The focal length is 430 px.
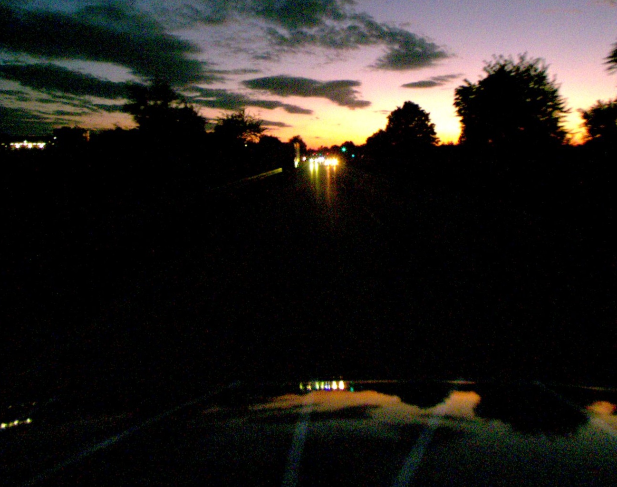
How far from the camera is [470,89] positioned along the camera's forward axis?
4889cm

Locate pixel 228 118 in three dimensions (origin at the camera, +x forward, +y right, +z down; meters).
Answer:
(73.33, -14.47, -22.30)

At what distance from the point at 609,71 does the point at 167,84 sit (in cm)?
4587

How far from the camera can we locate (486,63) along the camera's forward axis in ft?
133

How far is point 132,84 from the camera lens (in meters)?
50.7

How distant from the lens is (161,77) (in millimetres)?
51323

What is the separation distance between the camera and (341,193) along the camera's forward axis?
63.0ft

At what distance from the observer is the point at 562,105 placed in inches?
1566

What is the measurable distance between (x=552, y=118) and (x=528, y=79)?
4.70 metres

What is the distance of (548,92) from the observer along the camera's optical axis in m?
40.8

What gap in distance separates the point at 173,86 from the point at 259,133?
2452 cm

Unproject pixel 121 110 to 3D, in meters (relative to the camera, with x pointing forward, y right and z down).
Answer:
(51.23, -23.29, -16.49)

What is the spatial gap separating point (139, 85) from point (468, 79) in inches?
1580

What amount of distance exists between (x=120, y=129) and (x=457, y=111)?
37.1m

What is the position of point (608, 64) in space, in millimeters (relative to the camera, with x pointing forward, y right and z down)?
(26224, 19393, -11668)

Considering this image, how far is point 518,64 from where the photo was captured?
4050 cm

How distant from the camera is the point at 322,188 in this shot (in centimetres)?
2210
